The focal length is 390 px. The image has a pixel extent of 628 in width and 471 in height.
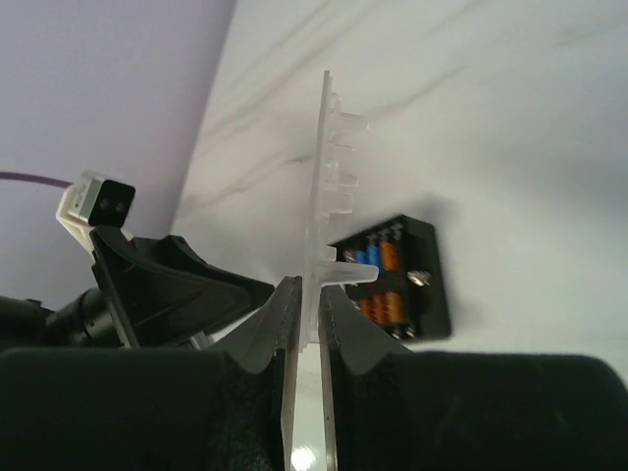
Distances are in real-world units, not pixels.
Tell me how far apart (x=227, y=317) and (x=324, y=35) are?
34.3cm

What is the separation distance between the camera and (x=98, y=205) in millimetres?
307

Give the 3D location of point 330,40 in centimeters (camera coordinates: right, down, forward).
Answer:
(1.5, -22.1, 42.8)

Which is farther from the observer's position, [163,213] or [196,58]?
[163,213]

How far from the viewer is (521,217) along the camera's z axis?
0.23m

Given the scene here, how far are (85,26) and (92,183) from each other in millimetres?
431

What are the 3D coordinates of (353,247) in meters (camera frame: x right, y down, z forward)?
(0.029, 0.007, 0.300)

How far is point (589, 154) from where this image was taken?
20.9 cm

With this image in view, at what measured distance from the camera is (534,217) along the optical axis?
0.23 m

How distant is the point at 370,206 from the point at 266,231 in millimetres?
173

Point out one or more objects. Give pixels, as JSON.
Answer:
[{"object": "clear lid", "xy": [324, 186]}]

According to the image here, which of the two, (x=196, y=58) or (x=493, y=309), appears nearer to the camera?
(x=493, y=309)

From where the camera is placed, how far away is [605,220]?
0.648 ft

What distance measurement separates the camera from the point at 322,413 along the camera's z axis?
337 mm

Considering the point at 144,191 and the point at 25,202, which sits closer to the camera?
the point at 25,202

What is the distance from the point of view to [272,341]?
0.272 ft

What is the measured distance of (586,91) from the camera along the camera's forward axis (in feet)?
0.70

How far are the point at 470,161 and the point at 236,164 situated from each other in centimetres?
38.2
